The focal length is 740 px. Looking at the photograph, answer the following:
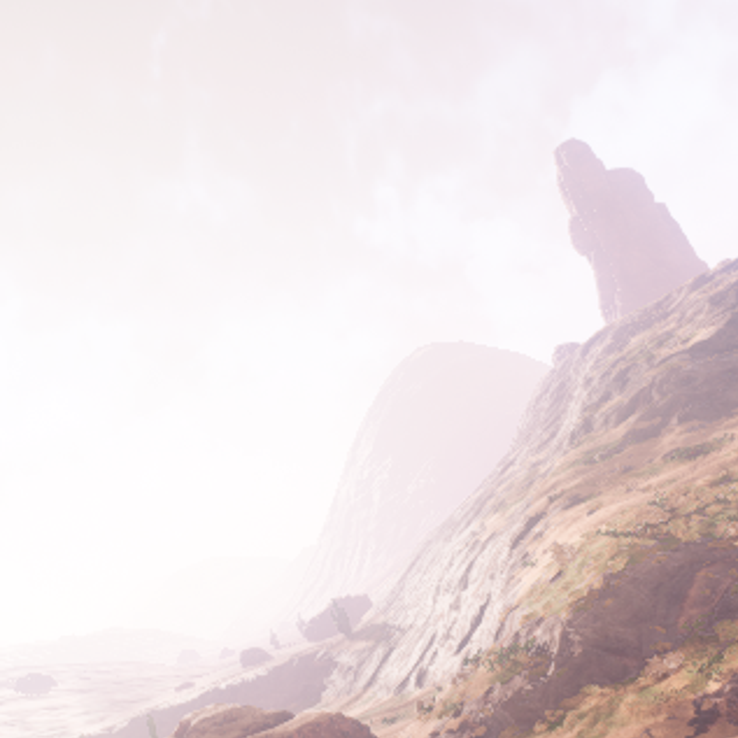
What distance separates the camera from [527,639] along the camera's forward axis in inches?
1153

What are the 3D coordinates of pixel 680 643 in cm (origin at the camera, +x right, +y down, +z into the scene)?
(1056, 955, 2536)

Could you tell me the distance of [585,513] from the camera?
40.3 meters

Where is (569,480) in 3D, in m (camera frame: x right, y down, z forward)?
(12.67, 7.55, 48.44)

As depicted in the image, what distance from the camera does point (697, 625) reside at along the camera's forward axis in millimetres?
25918

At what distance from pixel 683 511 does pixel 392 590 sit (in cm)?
4889

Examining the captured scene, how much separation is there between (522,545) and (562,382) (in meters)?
40.5

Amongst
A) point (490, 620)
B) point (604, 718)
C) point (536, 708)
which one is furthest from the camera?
point (490, 620)

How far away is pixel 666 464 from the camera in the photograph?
44.2 meters

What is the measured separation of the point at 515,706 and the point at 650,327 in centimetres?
5521

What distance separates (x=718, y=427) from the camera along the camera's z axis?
47653mm

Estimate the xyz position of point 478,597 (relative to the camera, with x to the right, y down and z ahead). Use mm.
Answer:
(6917, 14992, 47210)

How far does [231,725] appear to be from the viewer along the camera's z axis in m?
30.7

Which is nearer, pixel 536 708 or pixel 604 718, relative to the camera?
pixel 604 718

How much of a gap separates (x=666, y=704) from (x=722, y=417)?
3095 cm

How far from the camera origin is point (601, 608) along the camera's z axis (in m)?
28.2

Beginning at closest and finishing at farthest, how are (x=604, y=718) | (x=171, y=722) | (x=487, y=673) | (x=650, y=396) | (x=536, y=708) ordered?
1. (x=604, y=718)
2. (x=536, y=708)
3. (x=487, y=673)
4. (x=650, y=396)
5. (x=171, y=722)

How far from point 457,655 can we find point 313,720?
1998 centimetres

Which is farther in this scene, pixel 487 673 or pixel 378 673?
pixel 378 673

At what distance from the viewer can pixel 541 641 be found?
93.5 ft

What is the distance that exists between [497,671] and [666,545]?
8849 millimetres

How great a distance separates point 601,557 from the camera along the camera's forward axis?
3156cm

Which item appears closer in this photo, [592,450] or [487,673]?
[487,673]
